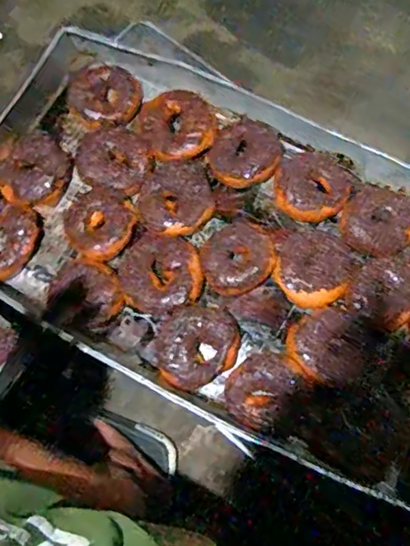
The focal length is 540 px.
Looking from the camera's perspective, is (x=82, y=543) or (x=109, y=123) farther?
(x=109, y=123)

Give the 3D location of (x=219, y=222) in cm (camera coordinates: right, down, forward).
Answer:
(2.0, -6.8, 72.1)

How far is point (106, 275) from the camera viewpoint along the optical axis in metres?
0.692

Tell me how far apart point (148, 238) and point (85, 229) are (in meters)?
0.085

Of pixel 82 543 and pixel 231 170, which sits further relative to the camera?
pixel 231 170

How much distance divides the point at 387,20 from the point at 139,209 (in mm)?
638

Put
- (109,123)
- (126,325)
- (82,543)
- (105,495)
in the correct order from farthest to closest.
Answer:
(109,123), (126,325), (105,495), (82,543)

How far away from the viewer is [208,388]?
677 mm

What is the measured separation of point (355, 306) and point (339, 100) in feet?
1.591

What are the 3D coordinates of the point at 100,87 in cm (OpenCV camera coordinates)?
(-14.6, -26.4, 77.8)

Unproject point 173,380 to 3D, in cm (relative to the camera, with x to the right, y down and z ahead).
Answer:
(-3.6, 12.8, 64.7)

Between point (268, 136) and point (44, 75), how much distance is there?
327mm

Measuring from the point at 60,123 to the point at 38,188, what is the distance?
9.9 centimetres

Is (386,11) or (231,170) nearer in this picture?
(231,170)

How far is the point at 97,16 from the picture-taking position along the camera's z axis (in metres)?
1.036

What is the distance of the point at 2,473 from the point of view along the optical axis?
1.685ft

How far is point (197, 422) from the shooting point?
81.6cm

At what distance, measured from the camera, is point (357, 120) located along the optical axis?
0.973 metres

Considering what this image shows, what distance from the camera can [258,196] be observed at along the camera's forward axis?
2.353ft

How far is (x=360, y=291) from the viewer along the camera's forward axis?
0.662 m

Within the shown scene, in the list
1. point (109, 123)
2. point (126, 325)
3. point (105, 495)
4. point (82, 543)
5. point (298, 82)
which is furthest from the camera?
point (298, 82)

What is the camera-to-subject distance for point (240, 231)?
68.9cm

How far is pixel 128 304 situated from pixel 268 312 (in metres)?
0.176
